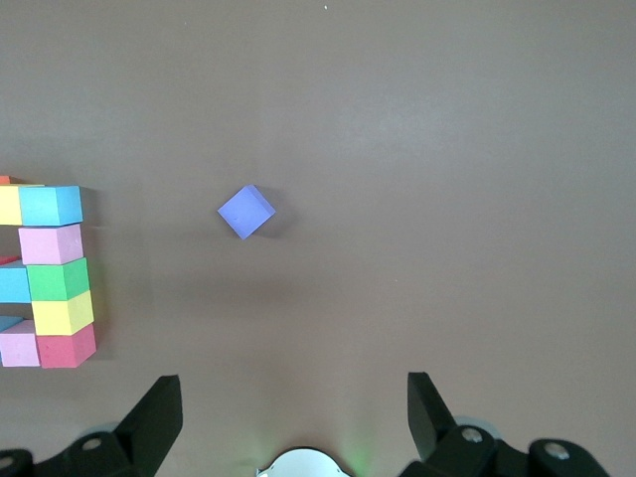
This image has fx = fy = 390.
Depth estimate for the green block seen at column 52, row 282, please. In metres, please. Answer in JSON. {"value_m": 0.615}
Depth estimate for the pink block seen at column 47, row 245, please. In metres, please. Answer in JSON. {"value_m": 0.604}
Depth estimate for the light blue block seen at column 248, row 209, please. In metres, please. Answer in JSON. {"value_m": 0.588}
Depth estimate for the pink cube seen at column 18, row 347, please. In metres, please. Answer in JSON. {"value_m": 0.634}
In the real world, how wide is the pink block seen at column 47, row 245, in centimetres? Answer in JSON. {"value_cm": 5.7}
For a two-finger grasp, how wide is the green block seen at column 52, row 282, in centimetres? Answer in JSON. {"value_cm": 5.9}
